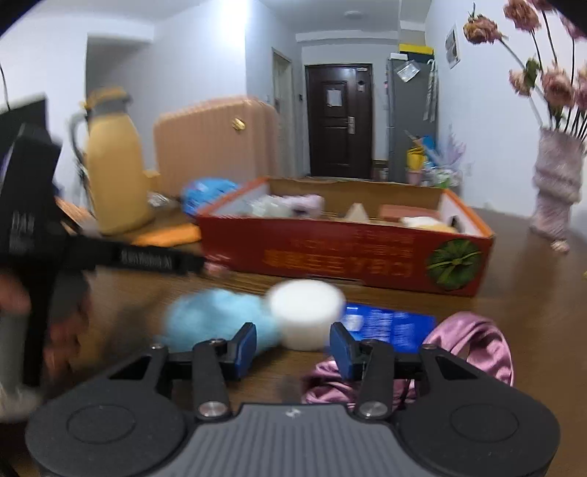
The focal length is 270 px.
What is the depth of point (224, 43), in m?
2.148
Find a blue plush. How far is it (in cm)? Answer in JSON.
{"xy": [217, 316], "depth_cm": 18.9}
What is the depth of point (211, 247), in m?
0.315
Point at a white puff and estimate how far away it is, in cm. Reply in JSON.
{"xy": [306, 308], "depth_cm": 20.3}
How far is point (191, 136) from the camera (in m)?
0.558
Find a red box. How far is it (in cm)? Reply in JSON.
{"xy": [345, 253], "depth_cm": 26.9}
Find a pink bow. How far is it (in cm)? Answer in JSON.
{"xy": [470, 345], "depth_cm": 11.3}
